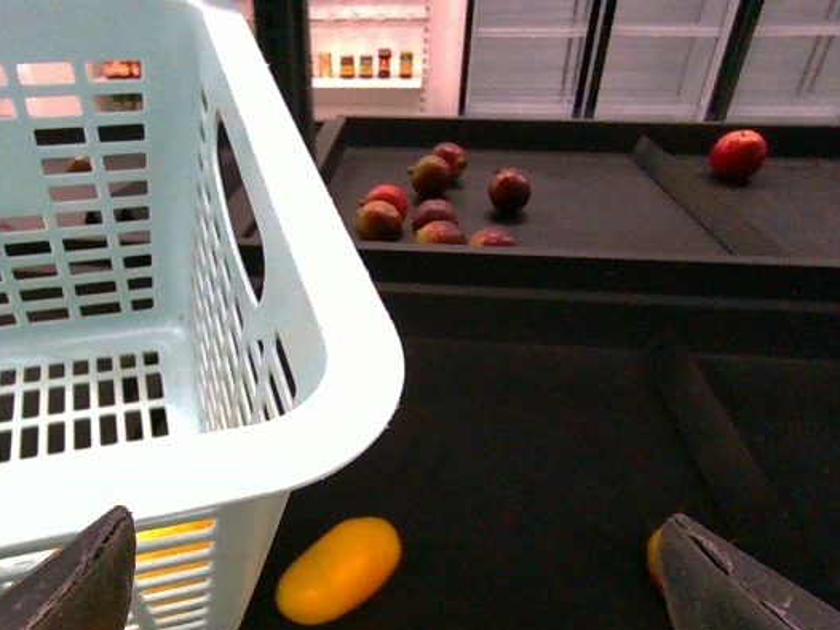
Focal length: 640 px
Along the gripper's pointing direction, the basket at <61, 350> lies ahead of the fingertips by 27.1 cm.
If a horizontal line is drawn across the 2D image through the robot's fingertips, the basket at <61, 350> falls above it.
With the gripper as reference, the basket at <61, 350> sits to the left.
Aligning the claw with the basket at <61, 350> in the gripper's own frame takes 18.1 cm left and 10.3 cm down.
